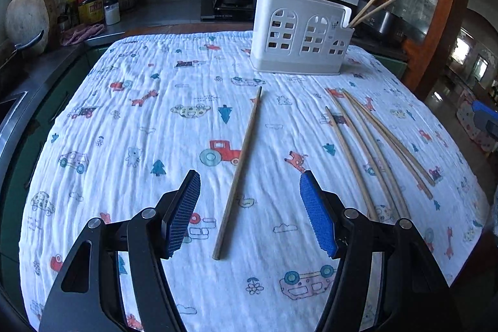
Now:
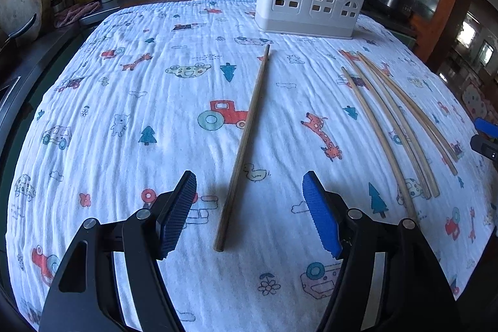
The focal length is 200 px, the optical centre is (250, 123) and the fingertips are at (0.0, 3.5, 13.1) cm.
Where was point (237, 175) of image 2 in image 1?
[231, 202]
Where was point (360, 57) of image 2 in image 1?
[345, 94]
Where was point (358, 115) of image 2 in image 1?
[336, 151]
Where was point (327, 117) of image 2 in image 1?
[307, 155]
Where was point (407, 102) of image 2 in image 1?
[386, 135]
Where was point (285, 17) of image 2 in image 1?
[277, 58]
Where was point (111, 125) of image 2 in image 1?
[125, 156]
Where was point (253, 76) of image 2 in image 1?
[246, 117]
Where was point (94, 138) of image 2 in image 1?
[111, 167]
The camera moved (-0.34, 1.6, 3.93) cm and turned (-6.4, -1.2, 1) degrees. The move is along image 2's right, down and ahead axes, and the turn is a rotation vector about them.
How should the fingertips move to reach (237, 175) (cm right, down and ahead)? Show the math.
Same point in image 1: (231, 202)
Lens distortion: small
Corrected for the turn = (231, 202) rotated by (6.4, 1.2, -1) degrees = (237, 177)
Shift in y = 177 − 175 = 2 px, too small to triangulate
Depth ≈ 13.6 cm
Right of the camera = (x − centre x) × depth ÷ focal length = (237 − 250) × 13.6 ÷ 200 = -0.9 cm
Down from the camera = (y − centre y) × depth ÷ focal length = (175 − 123) × 13.6 ÷ 200 = 3.5 cm
From the fingertips = (right, down, depth) − fingertips = (-0.9, 3.5, 13.6) − (0.0, 3.5, 13.1) = (-0.9, 0.0, 0.5) cm
If I closed now, would that point be between the fingertips? yes
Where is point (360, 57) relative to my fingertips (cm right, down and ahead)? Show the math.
Same point in image 1: (345, 94)
Lens distortion: too large to triangulate
Depth ≈ 26.9 cm
Right of the camera ≈ 17.5 cm
Down from the camera ≈ -10.5 cm
From the fingertips = (right, down, depth) − fingertips = (17.5, -10.5, 26.9) − (0.0, 3.5, 13.1) = (17.5, -14.0, 13.8) cm
If I closed now, would that point be between the fingertips? no
